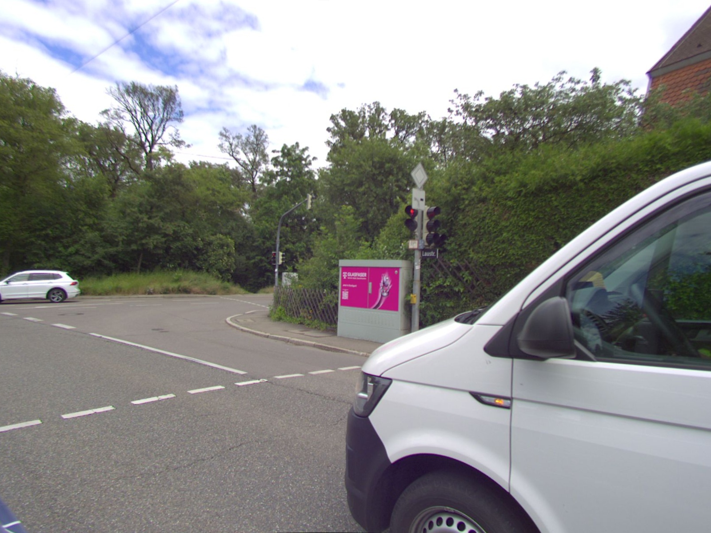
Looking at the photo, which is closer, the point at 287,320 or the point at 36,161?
the point at 287,320

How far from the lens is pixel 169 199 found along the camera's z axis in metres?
33.3

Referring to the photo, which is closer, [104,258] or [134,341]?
[134,341]

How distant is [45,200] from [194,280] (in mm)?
11009

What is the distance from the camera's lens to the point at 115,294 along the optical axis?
1074 inches

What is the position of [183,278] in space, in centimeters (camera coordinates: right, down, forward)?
(-1237, 85, 3039)

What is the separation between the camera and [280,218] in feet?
125

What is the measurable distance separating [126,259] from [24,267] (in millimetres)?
6505

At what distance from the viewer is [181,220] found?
33714mm

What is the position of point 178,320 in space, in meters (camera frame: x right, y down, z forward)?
(-6.38, 1.88, 15.25)

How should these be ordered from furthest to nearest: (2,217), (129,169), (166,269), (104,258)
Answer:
(129,169) → (166,269) → (104,258) → (2,217)

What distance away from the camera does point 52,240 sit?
29.3 meters

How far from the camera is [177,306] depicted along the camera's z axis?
2175 cm

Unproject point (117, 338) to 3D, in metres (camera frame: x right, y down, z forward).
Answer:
(-5.76, 1.68, 10.21)

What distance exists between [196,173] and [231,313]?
22.0 metres

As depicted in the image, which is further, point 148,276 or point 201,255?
point 201,255

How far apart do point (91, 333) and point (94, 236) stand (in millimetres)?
21574

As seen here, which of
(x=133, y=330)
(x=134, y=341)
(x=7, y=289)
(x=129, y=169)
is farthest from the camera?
(x=129, y=169)

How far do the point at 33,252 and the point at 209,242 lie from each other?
11.6m

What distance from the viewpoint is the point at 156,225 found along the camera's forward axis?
1188 inches

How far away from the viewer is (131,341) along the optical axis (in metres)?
9.91

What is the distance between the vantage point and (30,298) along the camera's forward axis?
69.2ft

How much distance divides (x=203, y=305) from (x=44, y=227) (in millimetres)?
15266
